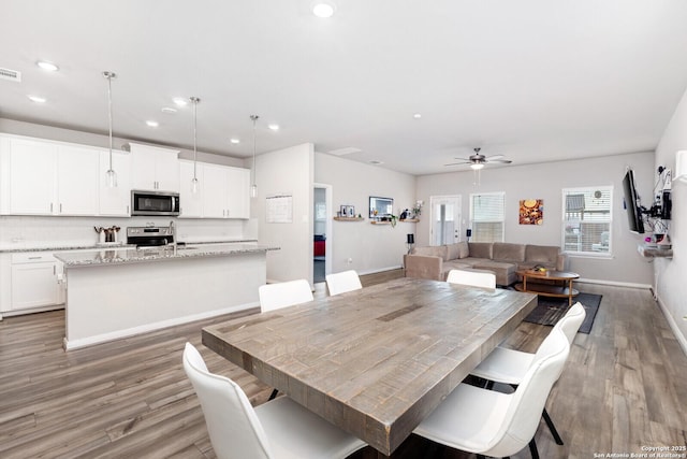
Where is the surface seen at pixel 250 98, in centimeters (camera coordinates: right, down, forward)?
(-105, -148, 369)

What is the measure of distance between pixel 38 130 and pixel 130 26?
3752 millimetres

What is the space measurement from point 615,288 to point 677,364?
13.2 ft

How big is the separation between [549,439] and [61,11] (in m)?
4.06

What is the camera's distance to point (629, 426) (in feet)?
6.59

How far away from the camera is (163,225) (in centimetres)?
592

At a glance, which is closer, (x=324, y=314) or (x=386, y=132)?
(x=324, y=314)

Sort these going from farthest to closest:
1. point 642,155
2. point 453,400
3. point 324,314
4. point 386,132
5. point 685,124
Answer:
point 642,155
point 386,132
point 685,124
point 324,314
point 453,400

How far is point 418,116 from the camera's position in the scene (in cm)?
428

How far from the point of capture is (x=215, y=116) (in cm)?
432

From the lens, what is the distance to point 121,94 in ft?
11.7

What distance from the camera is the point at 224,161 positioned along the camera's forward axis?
6977mm

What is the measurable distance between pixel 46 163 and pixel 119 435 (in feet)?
14.3

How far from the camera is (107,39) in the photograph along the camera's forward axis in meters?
2.50

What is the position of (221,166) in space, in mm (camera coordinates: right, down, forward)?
(-2349, -1221, 6281)

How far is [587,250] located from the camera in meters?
6.82

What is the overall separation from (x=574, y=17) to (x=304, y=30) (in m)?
1.85

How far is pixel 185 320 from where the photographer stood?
3988 millimetres

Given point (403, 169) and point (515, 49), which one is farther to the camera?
point (403, 169)

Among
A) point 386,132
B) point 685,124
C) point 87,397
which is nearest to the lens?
point 87,397

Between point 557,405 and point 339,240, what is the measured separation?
200 inches

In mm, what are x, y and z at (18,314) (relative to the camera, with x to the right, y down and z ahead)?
(-4295, 1122, 4309)

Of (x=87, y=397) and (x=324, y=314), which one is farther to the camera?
(x=87, y=397)
